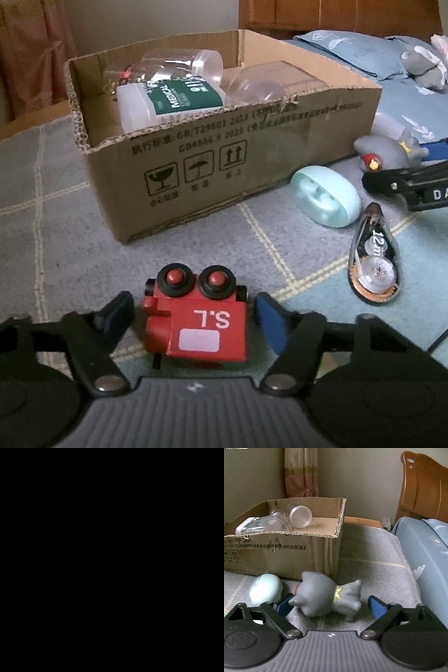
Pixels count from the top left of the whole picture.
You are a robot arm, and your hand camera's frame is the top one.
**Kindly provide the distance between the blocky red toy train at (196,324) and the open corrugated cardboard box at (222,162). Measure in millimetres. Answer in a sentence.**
I'd say 101 mm.

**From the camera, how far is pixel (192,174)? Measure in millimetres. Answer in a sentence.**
The depth is 174 mm.

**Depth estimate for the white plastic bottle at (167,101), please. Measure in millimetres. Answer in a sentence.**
The depth is 201 mm.

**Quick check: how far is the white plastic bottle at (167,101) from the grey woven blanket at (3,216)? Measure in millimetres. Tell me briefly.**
Just about 168 mm.

